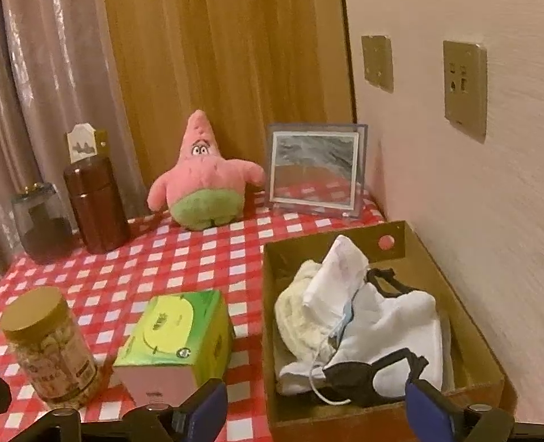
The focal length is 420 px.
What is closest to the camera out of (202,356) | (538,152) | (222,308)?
(538,152)

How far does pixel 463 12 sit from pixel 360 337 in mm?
322

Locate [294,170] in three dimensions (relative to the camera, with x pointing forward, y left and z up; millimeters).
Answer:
(832, -43, 100)

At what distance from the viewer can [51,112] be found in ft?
5.574

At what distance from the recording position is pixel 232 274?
26.87 inches

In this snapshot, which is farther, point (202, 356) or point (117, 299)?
point (117, 299)

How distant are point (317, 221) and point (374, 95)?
0.260m

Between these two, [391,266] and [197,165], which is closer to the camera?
[391,266]

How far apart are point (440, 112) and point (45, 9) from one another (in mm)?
1802

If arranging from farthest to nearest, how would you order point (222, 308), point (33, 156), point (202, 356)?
point (33, 156) → point (222, 308) → point (202, 356)

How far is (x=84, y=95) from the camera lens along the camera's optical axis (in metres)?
1.657

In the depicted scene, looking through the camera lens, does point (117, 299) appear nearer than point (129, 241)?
Yes

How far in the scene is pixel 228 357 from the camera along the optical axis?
1.605 feet

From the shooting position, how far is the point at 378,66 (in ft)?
2.142

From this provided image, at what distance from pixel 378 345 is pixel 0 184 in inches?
80.23

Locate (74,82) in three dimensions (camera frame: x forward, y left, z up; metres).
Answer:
(1.622, 0.853, 0.618)

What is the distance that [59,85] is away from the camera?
65.06 inches

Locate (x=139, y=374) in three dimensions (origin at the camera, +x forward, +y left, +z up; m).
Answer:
(0.401, 0.140, -0.152)

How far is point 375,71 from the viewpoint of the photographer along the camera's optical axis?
676 mm

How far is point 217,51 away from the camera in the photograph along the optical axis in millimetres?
858

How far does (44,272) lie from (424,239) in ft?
2.506

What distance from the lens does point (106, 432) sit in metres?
0.088

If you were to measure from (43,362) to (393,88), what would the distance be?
1.982 feet
